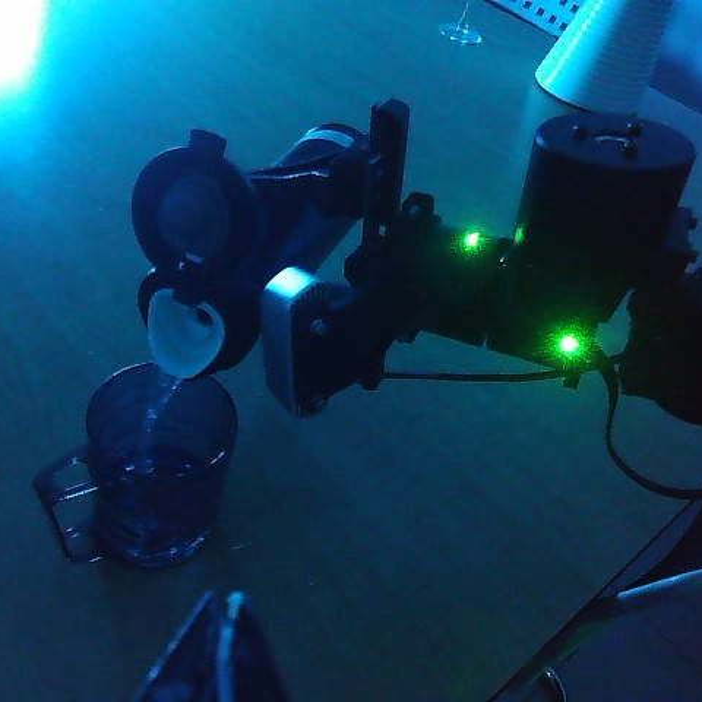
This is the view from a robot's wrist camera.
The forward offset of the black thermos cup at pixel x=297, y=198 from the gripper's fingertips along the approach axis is 0.258 meters.
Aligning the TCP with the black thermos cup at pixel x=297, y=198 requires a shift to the right.
